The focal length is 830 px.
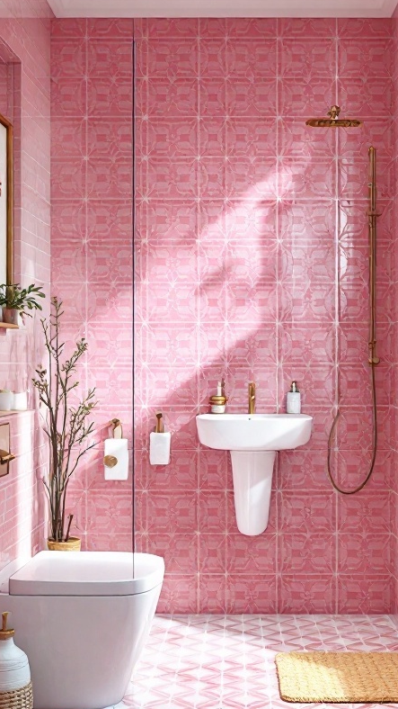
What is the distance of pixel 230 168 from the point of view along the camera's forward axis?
3.88 m

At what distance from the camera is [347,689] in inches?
115

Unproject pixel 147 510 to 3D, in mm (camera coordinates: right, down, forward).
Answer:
(-240, 731, 3859)

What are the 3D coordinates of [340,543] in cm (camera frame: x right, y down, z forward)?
(66, 89, 384)

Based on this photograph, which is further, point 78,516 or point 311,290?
point 311,290

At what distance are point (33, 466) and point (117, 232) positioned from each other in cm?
83

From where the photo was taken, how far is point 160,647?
341 centimetres

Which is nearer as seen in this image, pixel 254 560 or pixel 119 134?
pixel 119 134

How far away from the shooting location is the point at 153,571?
2785mm

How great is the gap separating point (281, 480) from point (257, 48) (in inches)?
79.1

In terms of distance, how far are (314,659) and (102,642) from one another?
984mm

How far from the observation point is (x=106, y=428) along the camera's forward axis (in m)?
2.68

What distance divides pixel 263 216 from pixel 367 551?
64.6 inches

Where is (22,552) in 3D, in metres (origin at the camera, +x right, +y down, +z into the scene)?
(-0.61, 0.69, 2.85)

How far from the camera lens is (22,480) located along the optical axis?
2.86 m

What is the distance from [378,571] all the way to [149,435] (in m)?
1.25

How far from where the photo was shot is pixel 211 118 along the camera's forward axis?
388 centimetres

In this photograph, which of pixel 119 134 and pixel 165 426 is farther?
pixel 165 426

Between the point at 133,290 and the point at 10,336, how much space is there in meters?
0.45

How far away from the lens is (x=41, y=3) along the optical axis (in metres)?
3.62

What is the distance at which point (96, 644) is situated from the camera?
8.75 ft
